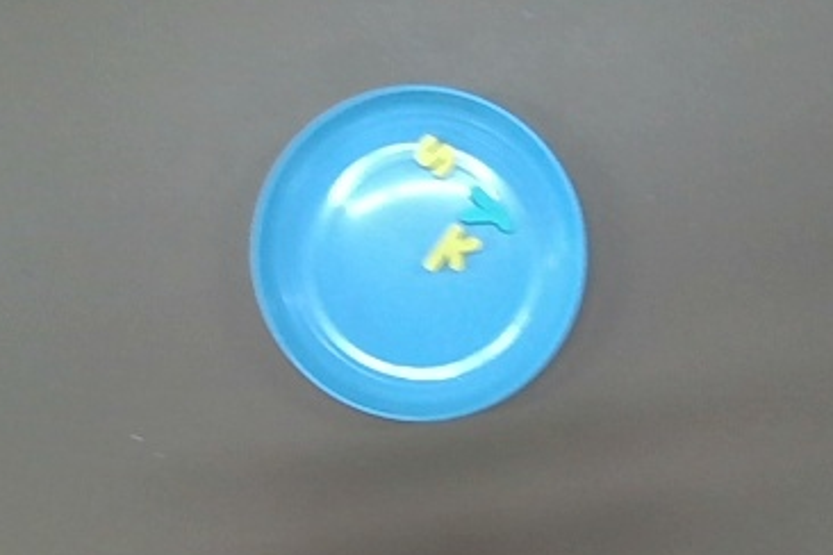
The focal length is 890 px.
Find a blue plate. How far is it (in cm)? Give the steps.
Pixel: (419, 255)
Endpoints: (251, 253), (586, 253)
Span in pixels = 586 - 251 = 335 px
Physical span: about 19.8 cm
Distance from the camera = focal length * physical span / span in pixels = 890 * 19.8 / 335 = 52.6 cm
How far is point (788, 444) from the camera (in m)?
0.55
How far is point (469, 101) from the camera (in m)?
0.51
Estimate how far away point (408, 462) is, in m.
0.56
